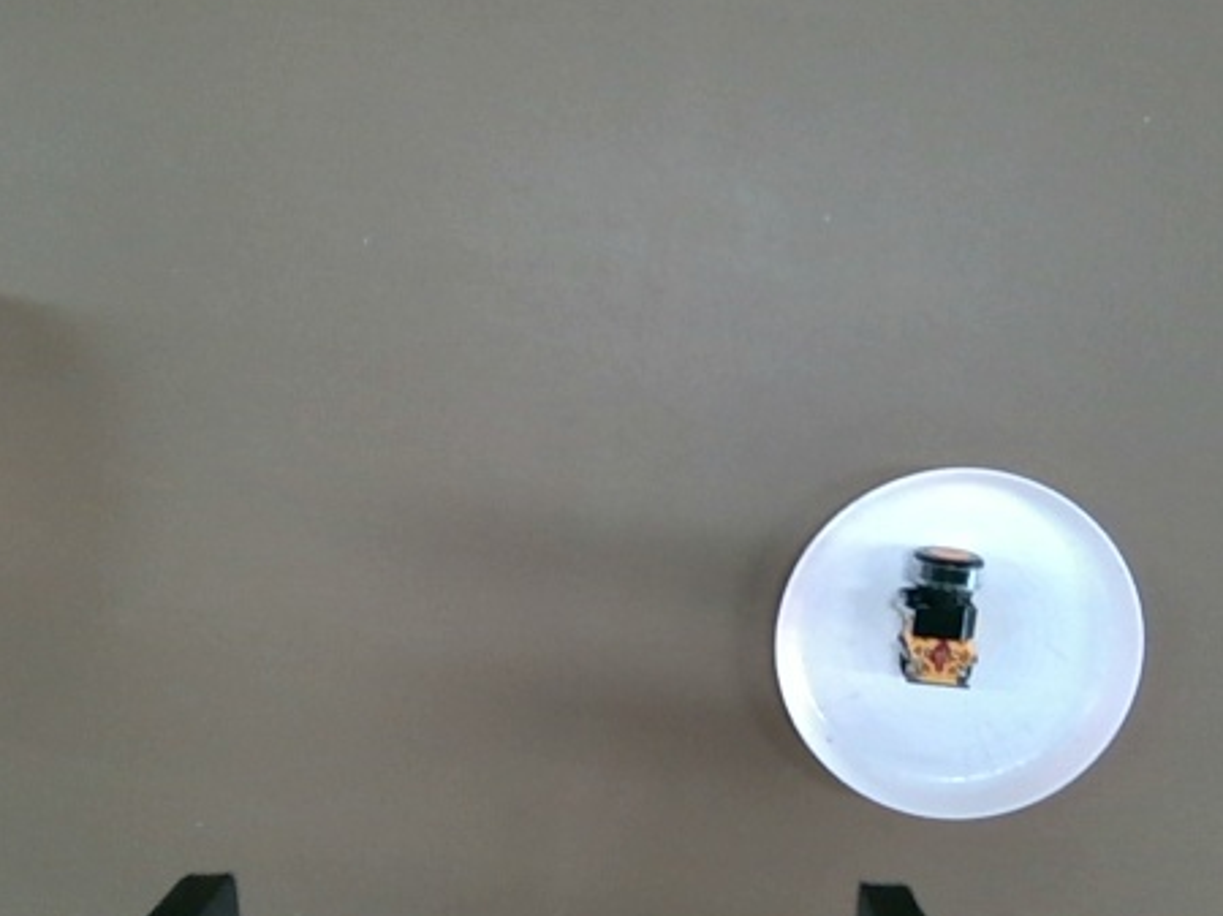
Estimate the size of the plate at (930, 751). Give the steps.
True size ≈ 18.7 cm
Edge pixels: (775, 642), (1142, 642)
Apparent size = 1142 - 775 = 367 px
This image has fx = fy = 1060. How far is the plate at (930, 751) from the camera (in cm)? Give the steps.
Distance = focal length * true size / apparent size = 1060 * 18.7 / 367 = 54.0 cm
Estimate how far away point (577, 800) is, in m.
0.59
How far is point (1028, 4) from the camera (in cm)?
51.0
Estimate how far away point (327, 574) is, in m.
0.59
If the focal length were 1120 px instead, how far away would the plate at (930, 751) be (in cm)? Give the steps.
Distance = focal length * true size / apparent size = 1120 * 18.7 / 367 = 57.1 cm
